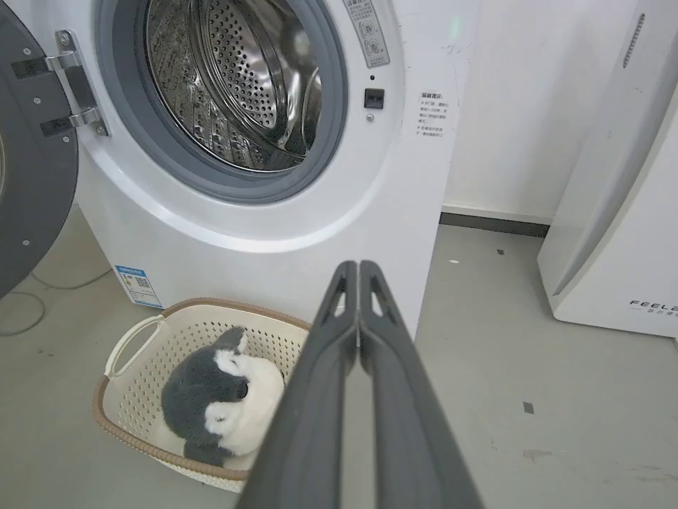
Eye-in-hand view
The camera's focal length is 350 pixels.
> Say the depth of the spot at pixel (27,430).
0.583 metres.
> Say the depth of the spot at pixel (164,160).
0.527 metres.
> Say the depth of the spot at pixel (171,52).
0.685 metres.
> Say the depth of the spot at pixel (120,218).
0.602 metres.
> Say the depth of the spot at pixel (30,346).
0.722 metres.
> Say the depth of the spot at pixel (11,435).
0.577 metres.
